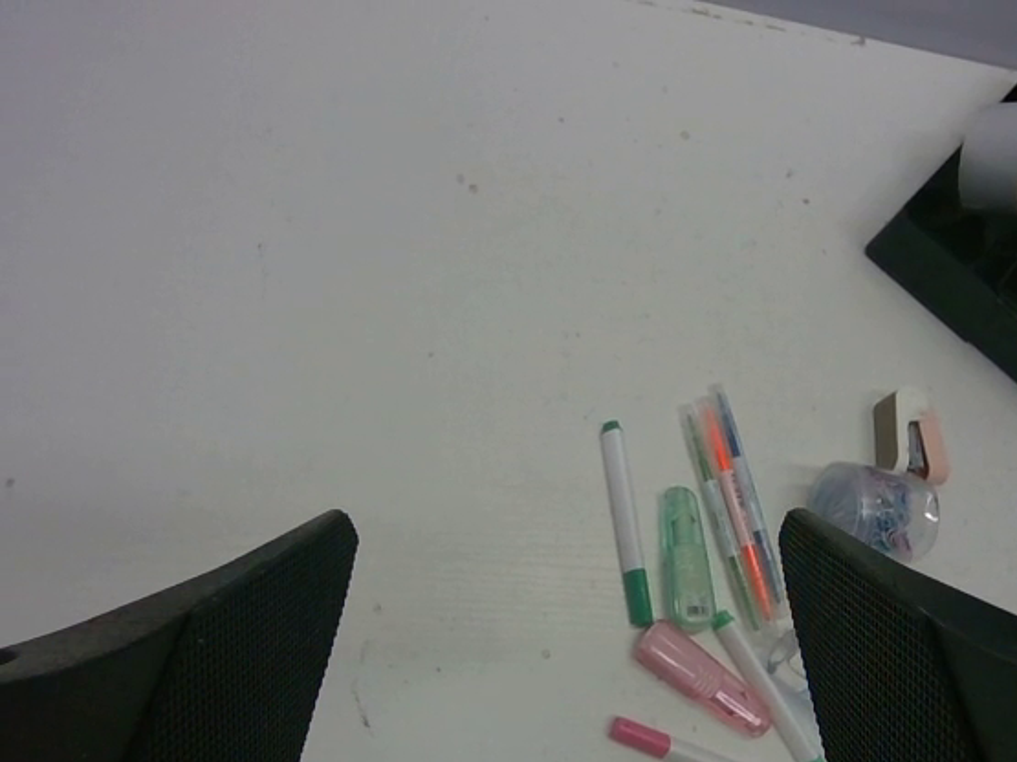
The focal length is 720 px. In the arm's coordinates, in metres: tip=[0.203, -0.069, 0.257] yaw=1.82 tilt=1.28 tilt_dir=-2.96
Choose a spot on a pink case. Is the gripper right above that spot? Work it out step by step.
Pink case: pixel (669, 654)
Where the gripper would land: (472, 688)
Offset right in the image: about 0.105 m
Offset up in the image: about 0.019 m
Image right, in the arm's axes = (cos(yaw), sin(yaw)) = (cos(1.82), sin(1.82)) = (-0.247, 0.969)
Image up, in the arm's axes = (-sin(yaw), cos(yaw)) = (-0.969, -0.247)
Move = offset right * image right + offset up * image up = 0.105 * (-0.247, 0.969) + 0.019 * (-0.969, -0.247) = (-0.044, 0.097) m
Goal = tip + move = (0.203, -0.069) + (-0.044, 0.097) = (0.159, 0.028) m
Distance to move = sqrt((-0.044)^2 + 0.097^2) = 0.107 m
Lined up (within 0.02 m)? 0.107 >= 0.02, so no
